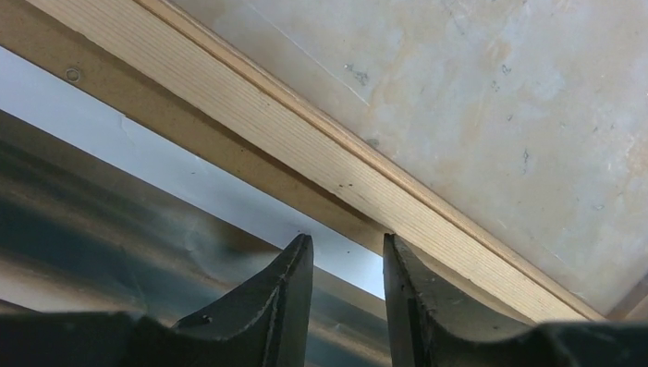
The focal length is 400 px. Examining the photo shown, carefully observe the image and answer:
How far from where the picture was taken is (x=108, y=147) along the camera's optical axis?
128 millimetres

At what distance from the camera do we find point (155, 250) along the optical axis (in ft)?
0.472

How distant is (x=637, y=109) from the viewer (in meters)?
0.164

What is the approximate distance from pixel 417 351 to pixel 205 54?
100mm

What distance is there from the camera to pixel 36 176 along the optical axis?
0.128 m

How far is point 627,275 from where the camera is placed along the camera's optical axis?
199 millimetres

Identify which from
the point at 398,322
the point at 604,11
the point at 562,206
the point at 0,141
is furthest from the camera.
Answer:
the point at 562,206

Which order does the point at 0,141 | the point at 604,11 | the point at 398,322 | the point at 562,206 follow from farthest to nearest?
the point at 562,206, the point at 604,11, the point at 0,141, the point at 398,322

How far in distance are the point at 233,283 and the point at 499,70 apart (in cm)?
12.9

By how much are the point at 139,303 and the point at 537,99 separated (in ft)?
0.565

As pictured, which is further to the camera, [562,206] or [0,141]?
[562,206]

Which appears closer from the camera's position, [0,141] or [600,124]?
[0,141]

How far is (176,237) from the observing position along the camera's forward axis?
0.143 meters

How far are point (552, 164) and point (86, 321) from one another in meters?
0.178

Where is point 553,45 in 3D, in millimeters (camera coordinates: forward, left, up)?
(147, -88, 53)

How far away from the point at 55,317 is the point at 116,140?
10.4 centimetres

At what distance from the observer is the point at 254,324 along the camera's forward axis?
7.0cm

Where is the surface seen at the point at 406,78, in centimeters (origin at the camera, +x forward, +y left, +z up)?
(14.2, -3.0, 3.8)

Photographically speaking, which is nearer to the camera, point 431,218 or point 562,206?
point 431,218

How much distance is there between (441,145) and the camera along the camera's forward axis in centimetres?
15.4

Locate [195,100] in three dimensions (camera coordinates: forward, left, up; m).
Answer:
(0.126, 0.039, 0.026)

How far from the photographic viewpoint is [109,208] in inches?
5.34
